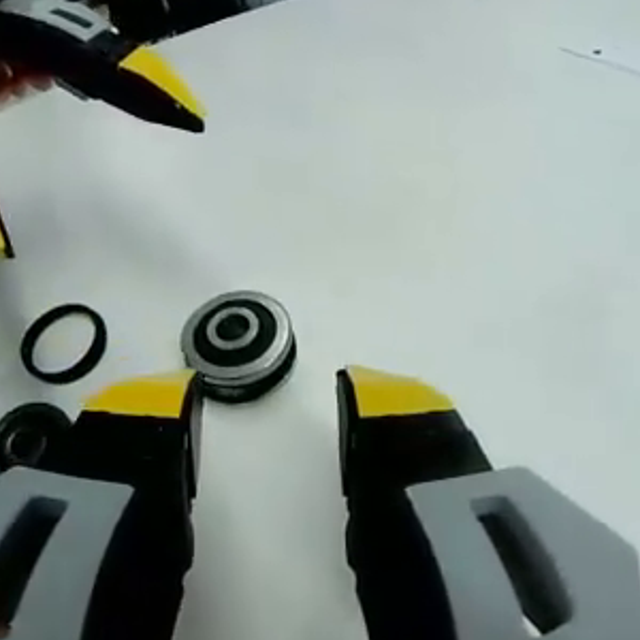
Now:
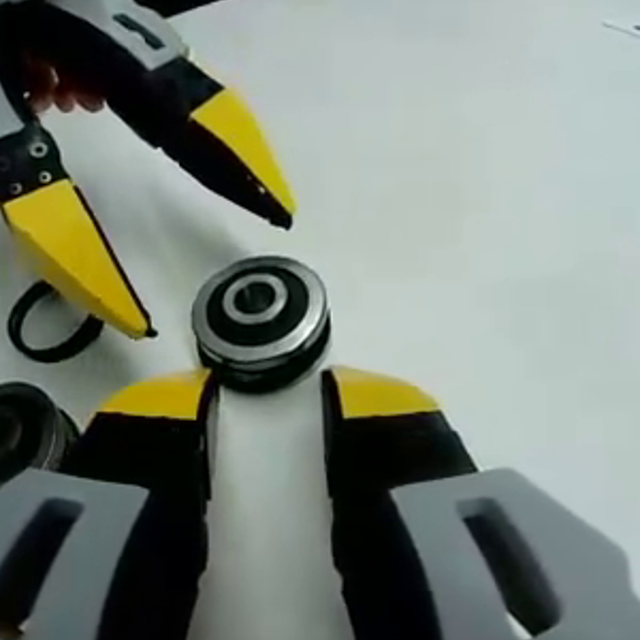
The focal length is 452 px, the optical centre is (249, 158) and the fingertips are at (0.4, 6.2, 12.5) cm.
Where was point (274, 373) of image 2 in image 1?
[250, 388]
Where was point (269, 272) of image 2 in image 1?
[245, 305]
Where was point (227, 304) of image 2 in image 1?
[210, 332]
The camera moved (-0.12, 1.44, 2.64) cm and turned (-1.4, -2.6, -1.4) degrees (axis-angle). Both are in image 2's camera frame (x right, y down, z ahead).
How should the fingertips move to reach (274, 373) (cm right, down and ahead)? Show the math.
In image 1: (250, 388)
Lens distortion: too large to triangulate
Depth ≈ 11.9 cm
Right of the camera ≈ 0.7 cm
Down from the camera ≈ 6.1 cm
Offset = (right, down, depth) − fingertips = (0.7, 6.1, 11.9) − (0.4, 6.2, 12.5) = (0.3, -0.1, -0.6) cm
Is that point where the fingertips would close? yes
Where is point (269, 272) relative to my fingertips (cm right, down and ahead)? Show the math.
In image 1: (245, 305)
Lens distortion: too large to triangulate
Depth ≈ 14.0 cm
Right of the camera = (x − centre x) × depth ÷ focal length = (269 − 249) × 14.0 ÷ 452 = 0.6 cm
Down from the camera = (y − centre y) × depth ÷ focal length = (272 − 158) × 14.0 ÷ 452 = 3.5 cm
Offset = (right, down, depth) − fingertips = (0.6, 3.5, 14.0) − (0.4, 6.2, 12.5) = (0.2, -2.7, 1.5) cm
Is that point where the fingertips would close? no
